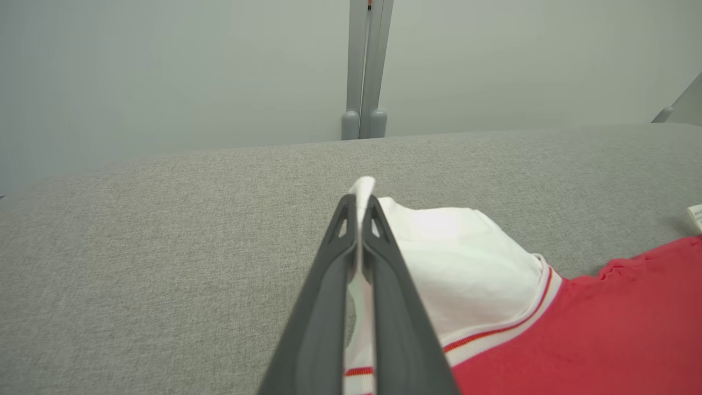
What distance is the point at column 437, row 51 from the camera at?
roughly 53.0 centimetres
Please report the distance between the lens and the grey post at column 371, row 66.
roughly 52.9 centimetres
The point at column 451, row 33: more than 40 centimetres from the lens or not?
yes
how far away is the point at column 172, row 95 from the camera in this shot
roughly 50.0 centimetres
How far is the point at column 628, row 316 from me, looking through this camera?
roughly 16.2 centimetres
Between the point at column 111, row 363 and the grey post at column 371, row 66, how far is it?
roughly 54.7 centimetres
